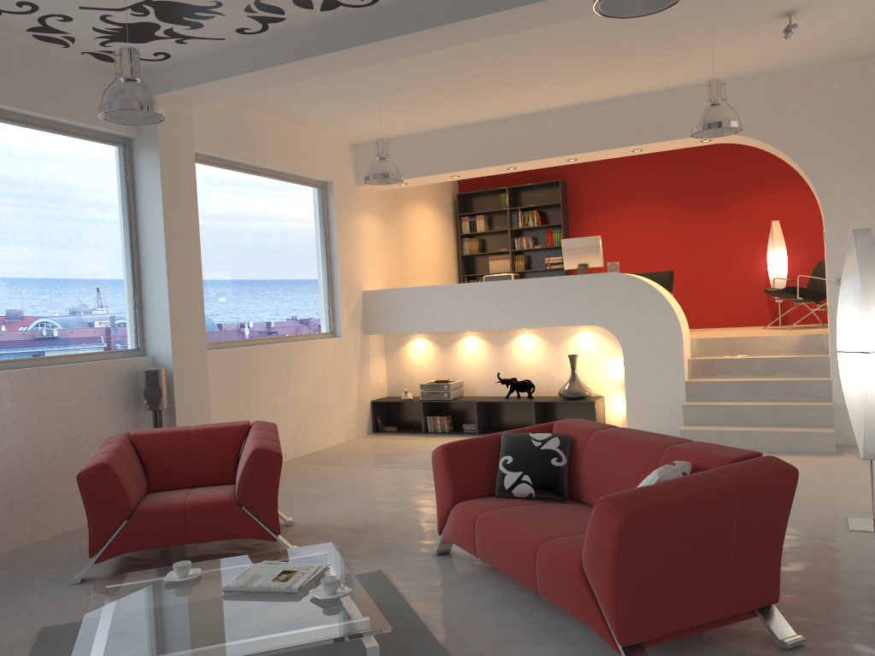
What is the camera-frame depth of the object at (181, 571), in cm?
342.0
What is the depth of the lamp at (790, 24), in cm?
565.7
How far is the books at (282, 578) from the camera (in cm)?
331.9
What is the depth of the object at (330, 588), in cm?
311.0
